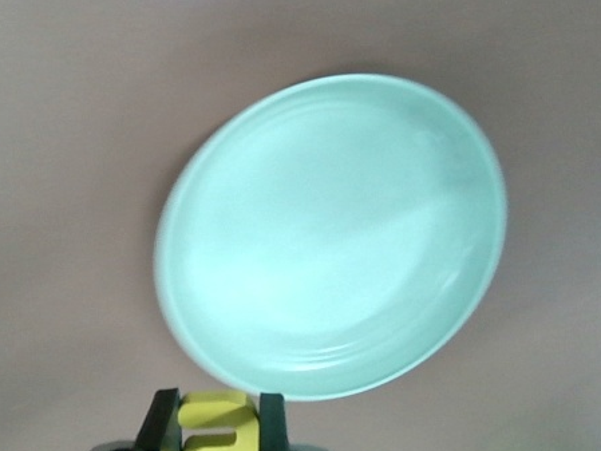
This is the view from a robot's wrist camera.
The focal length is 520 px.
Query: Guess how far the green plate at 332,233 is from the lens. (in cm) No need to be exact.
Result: approx. 31 centimeters
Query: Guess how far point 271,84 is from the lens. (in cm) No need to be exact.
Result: approx. 27 centimeters
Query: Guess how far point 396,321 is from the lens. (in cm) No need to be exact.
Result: approx. 34 centimeters
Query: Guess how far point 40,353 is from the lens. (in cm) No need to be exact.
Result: approx. 29 centimeters
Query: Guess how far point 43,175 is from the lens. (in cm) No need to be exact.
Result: approx. 25 centimeters
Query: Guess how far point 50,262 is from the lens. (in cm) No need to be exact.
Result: approx. 27 centimeters
